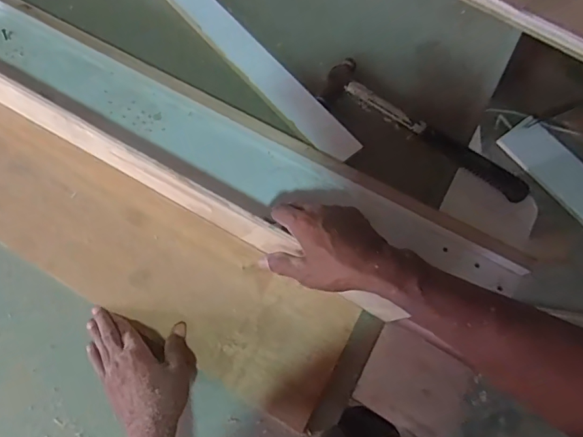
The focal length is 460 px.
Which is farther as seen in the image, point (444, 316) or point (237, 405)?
point (237, 405)

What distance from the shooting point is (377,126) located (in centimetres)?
69.0

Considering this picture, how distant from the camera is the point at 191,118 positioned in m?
0.64

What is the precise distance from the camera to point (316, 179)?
64.0 cm

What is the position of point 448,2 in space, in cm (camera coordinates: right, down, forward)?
(24.5, -34.5, 76.8)

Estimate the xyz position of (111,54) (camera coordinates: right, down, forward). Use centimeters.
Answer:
(-27.5, -25.1, 65.5)

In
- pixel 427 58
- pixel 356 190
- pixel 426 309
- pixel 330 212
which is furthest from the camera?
pixel 427 58

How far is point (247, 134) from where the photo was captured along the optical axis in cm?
64.3

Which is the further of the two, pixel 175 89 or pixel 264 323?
pixel 175 89

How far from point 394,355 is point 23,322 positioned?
0.47 meters

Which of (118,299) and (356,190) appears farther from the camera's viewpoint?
(356,190)

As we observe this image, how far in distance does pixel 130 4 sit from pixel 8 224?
422mm

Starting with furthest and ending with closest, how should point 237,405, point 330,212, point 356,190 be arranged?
1. point 356,190
2. point 237,405
3. point 330,212

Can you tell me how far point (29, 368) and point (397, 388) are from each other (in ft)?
1.51

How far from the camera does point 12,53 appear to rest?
0.65m

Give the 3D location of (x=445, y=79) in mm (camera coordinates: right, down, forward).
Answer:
(231, -215, 743)

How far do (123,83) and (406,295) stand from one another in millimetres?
499

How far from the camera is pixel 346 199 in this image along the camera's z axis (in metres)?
0.64

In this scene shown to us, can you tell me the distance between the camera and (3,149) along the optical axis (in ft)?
1.99

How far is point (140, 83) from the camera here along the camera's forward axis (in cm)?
65.2

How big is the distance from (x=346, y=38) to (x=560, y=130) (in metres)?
1.22

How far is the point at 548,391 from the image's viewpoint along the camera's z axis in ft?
1.36

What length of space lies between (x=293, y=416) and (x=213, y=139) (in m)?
0.38
